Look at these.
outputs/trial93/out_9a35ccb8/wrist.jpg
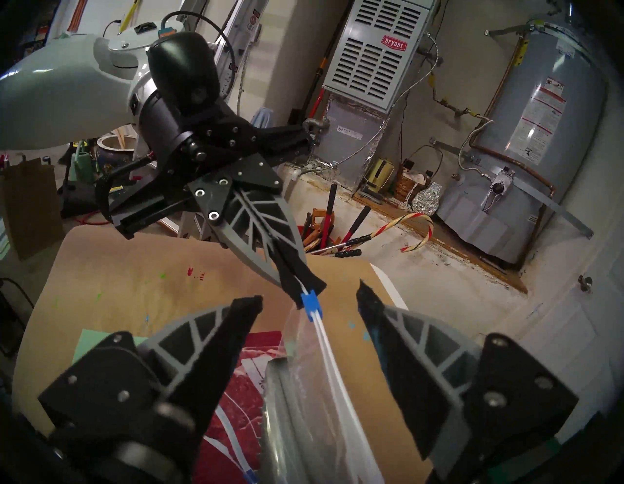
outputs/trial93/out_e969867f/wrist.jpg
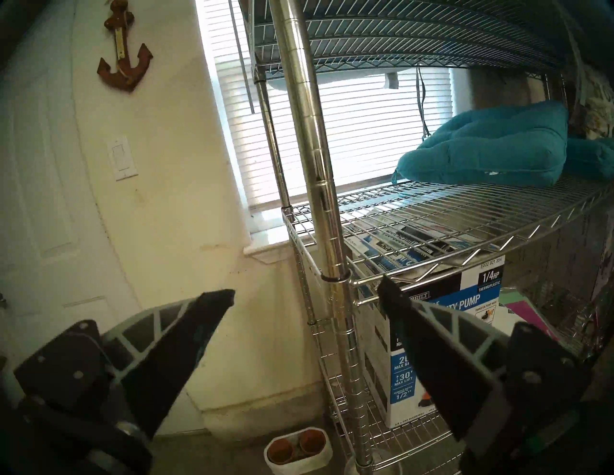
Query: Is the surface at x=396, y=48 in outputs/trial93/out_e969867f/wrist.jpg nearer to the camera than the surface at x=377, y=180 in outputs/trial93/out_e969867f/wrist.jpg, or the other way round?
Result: The surface at x=396, y=48 in outputs/trial93/out_e969867f/wrist.jpg.
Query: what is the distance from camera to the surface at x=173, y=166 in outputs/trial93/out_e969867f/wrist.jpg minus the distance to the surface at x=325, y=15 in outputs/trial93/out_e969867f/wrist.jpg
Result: About 280 millimeters.
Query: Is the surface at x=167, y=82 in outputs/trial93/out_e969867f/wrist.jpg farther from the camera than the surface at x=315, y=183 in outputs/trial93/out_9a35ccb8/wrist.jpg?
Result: No.
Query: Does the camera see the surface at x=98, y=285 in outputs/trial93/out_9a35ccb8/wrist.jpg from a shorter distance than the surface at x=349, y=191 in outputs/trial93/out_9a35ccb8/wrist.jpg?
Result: Yes.
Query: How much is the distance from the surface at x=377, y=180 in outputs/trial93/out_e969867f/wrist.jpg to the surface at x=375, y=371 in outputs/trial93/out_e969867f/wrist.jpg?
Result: About 634 millimeters.
